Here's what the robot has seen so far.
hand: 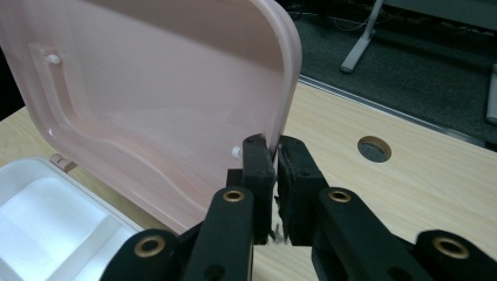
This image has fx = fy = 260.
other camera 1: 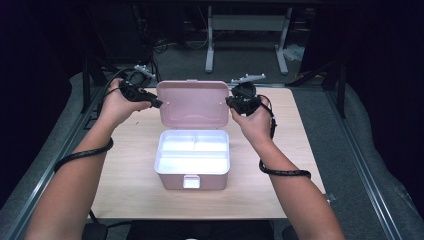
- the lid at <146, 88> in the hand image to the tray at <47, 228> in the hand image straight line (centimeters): 24.7
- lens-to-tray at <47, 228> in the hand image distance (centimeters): 30.7
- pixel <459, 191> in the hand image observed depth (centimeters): 34.3
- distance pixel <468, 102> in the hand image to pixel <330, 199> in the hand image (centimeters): 176.3
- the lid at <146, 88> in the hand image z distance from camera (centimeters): 19.8
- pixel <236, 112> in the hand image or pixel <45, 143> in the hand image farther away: pixel <45, 143> in the hand image
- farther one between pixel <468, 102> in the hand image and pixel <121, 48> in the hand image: pixel <468, 102> in the hand image
